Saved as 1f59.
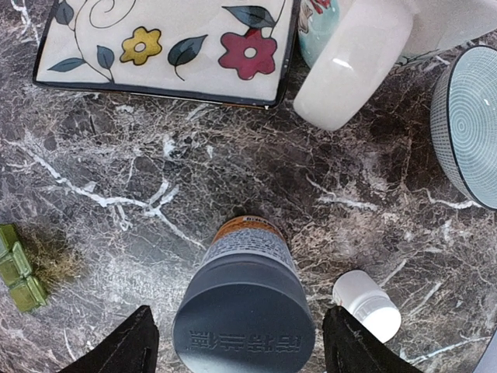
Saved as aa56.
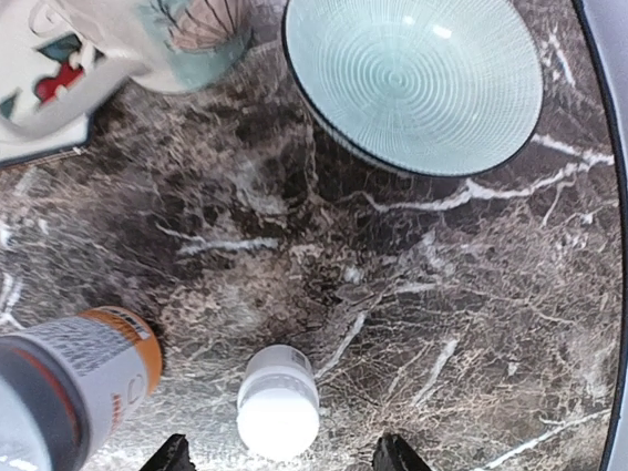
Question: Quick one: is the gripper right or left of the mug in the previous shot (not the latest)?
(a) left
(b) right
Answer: (a) left

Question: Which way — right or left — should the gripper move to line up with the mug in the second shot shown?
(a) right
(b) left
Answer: (b) left

